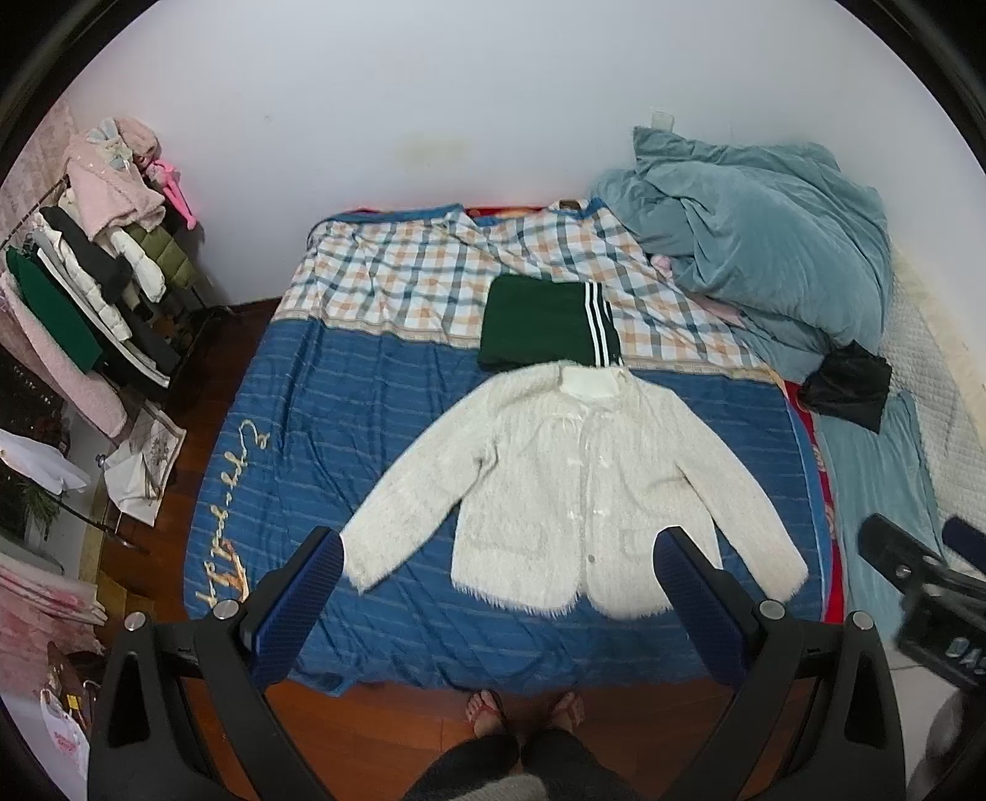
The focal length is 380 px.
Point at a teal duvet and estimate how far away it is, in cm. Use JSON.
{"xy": [758, 246], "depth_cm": 71.5}
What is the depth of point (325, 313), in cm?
100.7
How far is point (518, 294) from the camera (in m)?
0.95
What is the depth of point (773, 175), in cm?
76.3
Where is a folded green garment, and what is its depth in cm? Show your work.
Position in the image: (543, 326)
Edge pixels: (482, 325), (612, 317)
Apparent span = √((612 − 482)² + (325 − 317)²) = 130 px
Actual span ≈ 33.0 cm
Distance from the camera = focal length × actual span / apparent span = 380 × 33.0 / 130 = 96.5 cm
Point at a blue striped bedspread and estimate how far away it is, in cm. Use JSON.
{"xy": [346, 419], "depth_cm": 83.1}
